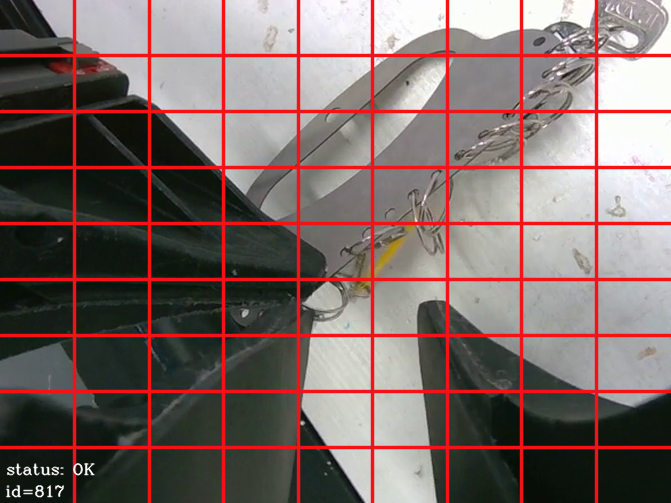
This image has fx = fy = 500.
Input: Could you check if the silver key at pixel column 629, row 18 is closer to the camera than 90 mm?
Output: No.
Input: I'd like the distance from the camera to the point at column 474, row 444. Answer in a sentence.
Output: The camera is 82 mm from the point at column 474, row 444.
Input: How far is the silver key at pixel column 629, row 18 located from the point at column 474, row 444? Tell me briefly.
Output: Around 168 mm, point to point.
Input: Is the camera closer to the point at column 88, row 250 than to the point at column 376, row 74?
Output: Yes.
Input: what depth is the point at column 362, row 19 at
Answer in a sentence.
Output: The camera is 216 mm from the point at column 362, row 19.
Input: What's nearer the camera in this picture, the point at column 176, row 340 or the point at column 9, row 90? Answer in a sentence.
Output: The point at column 9, row 90 sits closer.
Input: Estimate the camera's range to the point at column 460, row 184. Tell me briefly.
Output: Roughly 206 mm.
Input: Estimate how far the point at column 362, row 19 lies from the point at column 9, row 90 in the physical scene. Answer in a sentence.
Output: That's roughly 146 mm.
